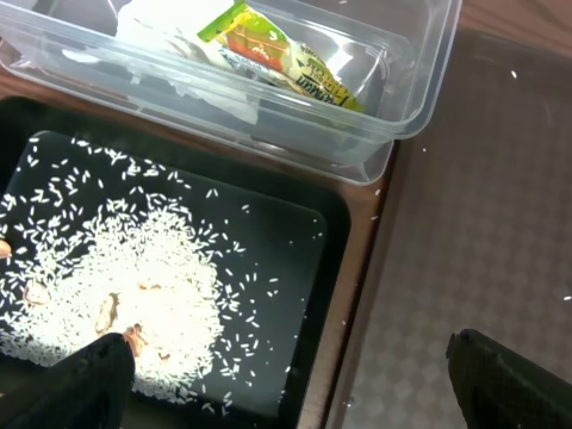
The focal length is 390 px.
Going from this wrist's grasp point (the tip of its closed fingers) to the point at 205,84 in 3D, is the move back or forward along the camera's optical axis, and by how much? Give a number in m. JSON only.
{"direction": "forward", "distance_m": 0.149}

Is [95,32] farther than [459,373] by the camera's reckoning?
Yes

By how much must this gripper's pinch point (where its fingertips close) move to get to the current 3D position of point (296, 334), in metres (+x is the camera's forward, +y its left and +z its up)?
(0.195, -0.008, -0.056)

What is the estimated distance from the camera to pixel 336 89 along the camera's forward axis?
1.028ft

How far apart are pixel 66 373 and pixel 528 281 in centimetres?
33.4

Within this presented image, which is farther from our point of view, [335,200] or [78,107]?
[78,107]

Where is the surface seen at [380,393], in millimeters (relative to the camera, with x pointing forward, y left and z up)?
(286, -70, -133)

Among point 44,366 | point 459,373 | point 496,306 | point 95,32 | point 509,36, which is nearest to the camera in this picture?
point 459,373

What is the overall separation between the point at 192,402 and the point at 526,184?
318 millimetres

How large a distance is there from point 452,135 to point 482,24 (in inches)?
4.63

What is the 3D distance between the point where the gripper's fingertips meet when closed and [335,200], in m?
0.203

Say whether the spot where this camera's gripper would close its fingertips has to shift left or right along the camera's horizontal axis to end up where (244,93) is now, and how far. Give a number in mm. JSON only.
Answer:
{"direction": "left", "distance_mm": 25}

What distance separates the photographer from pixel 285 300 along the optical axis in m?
0.295

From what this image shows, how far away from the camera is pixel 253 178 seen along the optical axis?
1.000 feet

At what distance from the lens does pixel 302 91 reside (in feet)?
0.985

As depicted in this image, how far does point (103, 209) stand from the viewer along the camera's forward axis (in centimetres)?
30.1

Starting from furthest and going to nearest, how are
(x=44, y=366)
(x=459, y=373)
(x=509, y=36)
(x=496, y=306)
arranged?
(x=509, y=36) > (x=496, y=306) > (x=44, y=366) > (x=459, y=373)

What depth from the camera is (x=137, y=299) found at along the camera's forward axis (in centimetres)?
28.9

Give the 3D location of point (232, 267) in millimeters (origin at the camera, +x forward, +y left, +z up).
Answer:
(298, 41, -41)

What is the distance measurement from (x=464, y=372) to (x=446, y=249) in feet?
0.781

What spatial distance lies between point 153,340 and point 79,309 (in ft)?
0.197

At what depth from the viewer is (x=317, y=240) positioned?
0.306 metres

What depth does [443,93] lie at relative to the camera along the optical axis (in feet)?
1.103

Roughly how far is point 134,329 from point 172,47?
21.0 cm

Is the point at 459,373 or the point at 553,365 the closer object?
the point at 459,373

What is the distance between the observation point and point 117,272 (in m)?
0.293

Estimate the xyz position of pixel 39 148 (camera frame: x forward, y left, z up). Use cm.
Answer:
(30.8, 19.7, 5.3)
